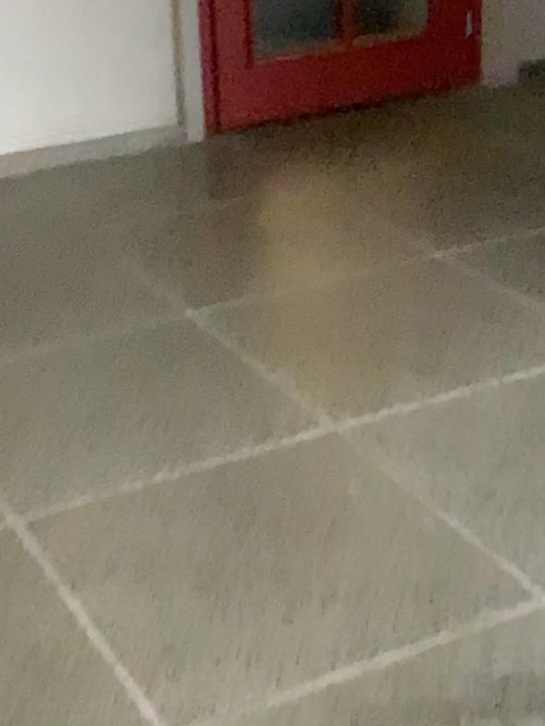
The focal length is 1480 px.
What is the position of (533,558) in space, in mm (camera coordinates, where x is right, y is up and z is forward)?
(443, -327, 2623)

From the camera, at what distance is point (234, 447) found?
9.83ft

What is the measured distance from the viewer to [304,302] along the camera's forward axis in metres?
3.64

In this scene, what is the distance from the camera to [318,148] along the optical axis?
4.77 metres

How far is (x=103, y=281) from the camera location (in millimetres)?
3801

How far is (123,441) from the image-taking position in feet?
9.97

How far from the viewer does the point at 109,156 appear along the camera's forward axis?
4.72m

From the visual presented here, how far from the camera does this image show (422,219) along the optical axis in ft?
13.6

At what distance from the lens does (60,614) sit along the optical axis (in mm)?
2512

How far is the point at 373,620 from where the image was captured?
247 centimetres
